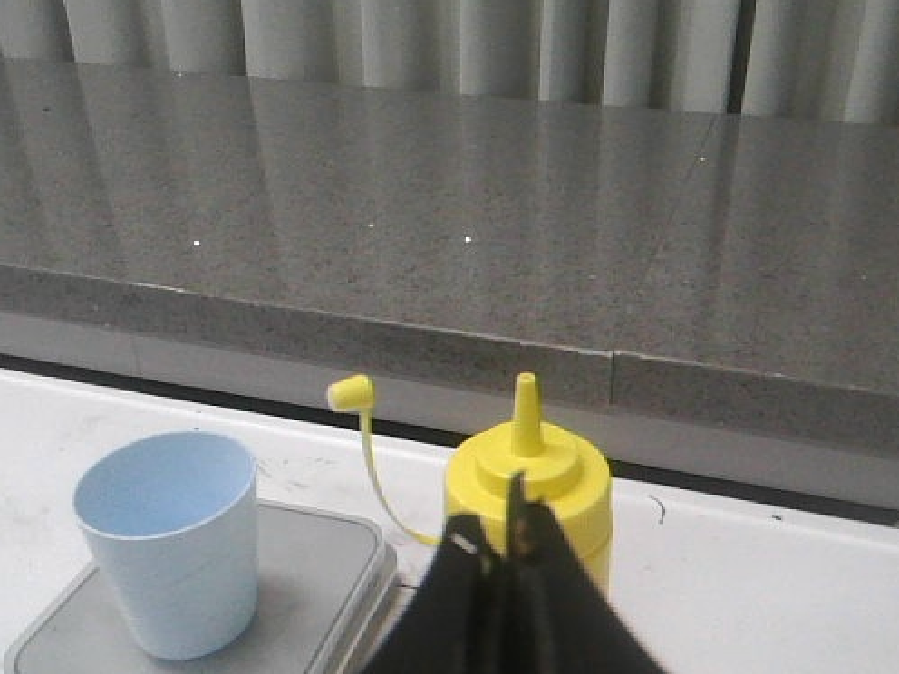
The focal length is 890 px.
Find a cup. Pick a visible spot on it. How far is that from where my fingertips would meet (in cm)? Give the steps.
Where the fingertips would meet: pixel (508, 579), depth ≈ 11.7 cm
Cup: pixel (167, 508), depth ≈ 41.6 cm
Forward = object depth − fingertip depth = 41.6 − 11.7 = 29.9 cm
Right of the fingertips ≈ -15.1 cm
Down from the fingertips ≈ 4.9 cm
Distance = √(forward² + right² + down²) = √(29.9² + (-15.1)² + 4.9²) = 33.9 cm
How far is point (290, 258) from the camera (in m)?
0.678
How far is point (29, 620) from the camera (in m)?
0.482
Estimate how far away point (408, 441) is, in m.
0.631
